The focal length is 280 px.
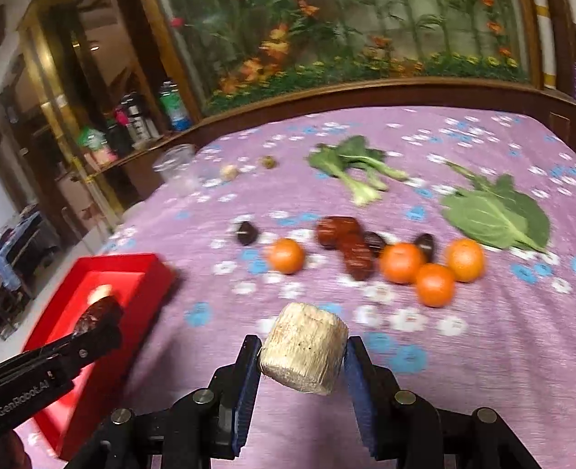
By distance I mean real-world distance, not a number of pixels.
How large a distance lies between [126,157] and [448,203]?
1.783 m

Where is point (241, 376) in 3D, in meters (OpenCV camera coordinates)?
(-0.016, 0.047, 0.085)

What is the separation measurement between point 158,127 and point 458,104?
1.678 m

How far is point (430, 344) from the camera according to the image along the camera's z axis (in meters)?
0.164

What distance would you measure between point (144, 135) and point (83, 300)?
65.93 inches

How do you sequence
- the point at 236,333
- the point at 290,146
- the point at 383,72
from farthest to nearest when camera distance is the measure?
the point at 383,72 → the point at 290,146 → the point at 236,333

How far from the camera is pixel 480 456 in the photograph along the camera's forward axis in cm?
4.0

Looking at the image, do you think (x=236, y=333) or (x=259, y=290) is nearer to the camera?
(x=236, y=333)

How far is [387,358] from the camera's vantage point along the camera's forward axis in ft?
0.547

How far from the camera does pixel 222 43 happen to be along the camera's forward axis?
3.965ft

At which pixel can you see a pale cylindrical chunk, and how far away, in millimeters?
(303, 353), 97 millimeters

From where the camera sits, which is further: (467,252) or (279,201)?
(279,201)

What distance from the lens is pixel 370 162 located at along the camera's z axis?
0.376 m

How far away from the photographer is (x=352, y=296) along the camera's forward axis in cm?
21.7

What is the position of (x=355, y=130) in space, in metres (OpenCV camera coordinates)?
(0.136, -0.218, 0.538)

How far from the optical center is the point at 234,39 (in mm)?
1181

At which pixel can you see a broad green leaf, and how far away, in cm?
(494, 218), 22.0 cm

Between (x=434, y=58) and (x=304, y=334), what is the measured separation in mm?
1403

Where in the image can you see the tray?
(147, 261)

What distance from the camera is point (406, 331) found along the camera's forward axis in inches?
7.01
